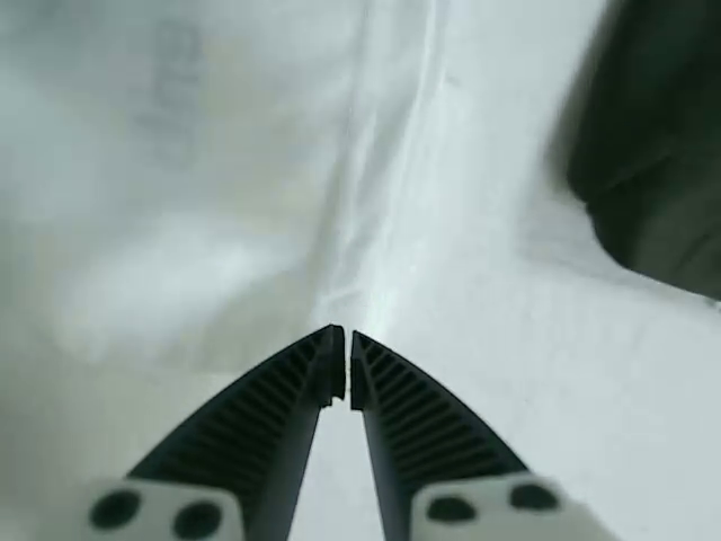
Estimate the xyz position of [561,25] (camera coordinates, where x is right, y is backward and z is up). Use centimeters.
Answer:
(5.9, -15.9, 7.7)

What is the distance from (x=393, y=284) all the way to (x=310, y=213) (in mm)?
39

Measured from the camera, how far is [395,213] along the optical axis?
0.572 ft

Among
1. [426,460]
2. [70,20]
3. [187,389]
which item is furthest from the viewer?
[187,389]

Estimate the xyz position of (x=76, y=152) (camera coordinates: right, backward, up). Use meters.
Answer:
(-0.098, -0.169, 0.039)

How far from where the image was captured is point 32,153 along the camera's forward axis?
16.9cm

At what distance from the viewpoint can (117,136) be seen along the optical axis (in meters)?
0.167

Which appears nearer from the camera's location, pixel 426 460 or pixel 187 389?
pixel 426 460

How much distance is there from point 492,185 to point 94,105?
0.133 meters

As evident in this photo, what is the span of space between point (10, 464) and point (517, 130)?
0.756 feet

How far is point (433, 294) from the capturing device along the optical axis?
18.2cm

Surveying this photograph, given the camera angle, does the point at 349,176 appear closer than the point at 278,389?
No

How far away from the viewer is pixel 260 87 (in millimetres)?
163

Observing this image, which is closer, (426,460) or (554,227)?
(426,460)

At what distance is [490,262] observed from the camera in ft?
0.588

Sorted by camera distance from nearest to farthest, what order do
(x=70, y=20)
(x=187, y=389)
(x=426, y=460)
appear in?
(x=426, y=460) < (x=70, y=20) < (x=187, y=389)

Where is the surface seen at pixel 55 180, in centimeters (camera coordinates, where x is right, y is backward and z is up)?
(-10.6, -17.1, 3.0)

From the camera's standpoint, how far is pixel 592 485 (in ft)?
0.672

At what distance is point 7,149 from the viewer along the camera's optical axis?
0.552 ft

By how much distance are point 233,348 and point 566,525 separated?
141mm

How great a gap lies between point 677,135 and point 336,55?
10.3 centimetres

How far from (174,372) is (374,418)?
116 millimetres

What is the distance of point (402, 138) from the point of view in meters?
0.168
